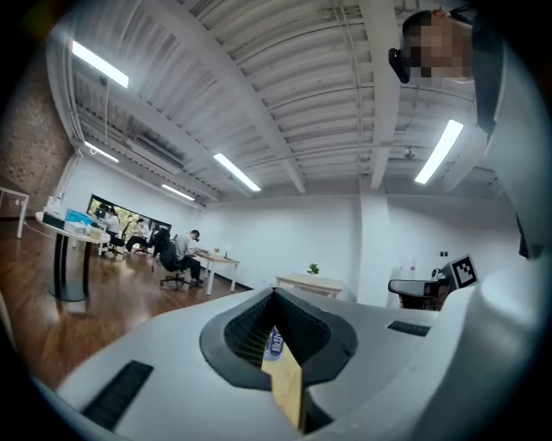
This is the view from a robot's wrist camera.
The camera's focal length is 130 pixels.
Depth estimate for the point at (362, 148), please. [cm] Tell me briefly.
Relative to the camera, the point at (362, 148) sits at a depth of 143cm.
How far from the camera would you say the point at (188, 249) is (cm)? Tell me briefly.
Seen from the camera, the point at (188, 249) lies at a depth of 221cm.
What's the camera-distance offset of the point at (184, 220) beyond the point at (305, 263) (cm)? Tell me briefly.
From the viewpoint, the point at (184, 220) is farther than the point at (305, 263) by approximately 228cm.
